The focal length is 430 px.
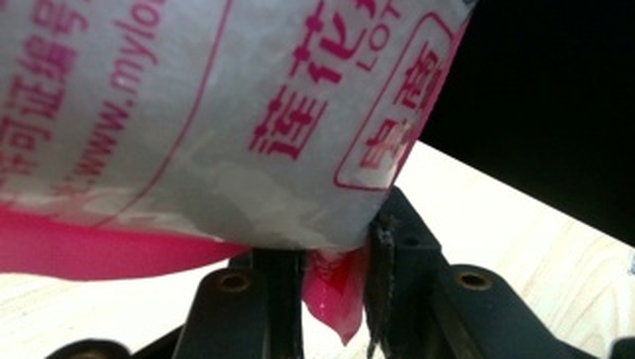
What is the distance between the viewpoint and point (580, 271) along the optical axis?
0.255 meters

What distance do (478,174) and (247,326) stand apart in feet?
1.012

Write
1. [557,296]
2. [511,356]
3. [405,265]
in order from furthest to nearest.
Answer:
[557,296], [405,265], [511,356]

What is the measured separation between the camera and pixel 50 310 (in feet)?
0.477

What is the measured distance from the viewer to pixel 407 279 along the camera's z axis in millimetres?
77

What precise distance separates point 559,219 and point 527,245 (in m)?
0.057

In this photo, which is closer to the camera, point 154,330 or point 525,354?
point 525,354

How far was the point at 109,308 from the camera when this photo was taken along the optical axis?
15.3cm

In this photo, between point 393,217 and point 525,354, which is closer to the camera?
point 525,354

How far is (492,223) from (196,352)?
25.5 centimetres

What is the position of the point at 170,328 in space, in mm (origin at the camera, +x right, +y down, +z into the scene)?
(-54, 54, 152)

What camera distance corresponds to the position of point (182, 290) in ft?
0.552

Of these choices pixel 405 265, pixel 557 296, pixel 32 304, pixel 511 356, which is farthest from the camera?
pixel 557 296

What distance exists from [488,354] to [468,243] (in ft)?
0.673

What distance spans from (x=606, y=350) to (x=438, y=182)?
137 millimetres

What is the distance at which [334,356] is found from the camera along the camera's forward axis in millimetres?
161

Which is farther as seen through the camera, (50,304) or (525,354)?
(50,304)

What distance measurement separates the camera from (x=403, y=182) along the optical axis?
292 millimetres

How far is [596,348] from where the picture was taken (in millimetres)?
202

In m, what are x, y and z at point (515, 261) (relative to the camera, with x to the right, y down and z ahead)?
(0.111, 0.046, 0.247)

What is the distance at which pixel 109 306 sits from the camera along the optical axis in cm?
15.3

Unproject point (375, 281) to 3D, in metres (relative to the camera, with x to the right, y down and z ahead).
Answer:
(0.011, 0.020, 0.083)

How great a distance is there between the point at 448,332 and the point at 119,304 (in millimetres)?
131
